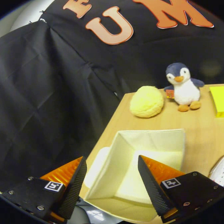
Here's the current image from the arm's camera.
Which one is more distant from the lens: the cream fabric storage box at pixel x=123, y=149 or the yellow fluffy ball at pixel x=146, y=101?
That's the yellow fluffy ball.
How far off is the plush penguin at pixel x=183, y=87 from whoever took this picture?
Somewhere near 36.0 centimeters.
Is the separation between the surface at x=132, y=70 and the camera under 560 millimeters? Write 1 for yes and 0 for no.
0
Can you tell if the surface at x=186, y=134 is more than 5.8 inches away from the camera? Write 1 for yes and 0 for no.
1
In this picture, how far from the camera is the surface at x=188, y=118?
The surface at x=188, y=118 sits about 36.9 centimeters away.
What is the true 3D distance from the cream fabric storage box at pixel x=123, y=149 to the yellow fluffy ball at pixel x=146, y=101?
Approximately 24.3 centimeters.
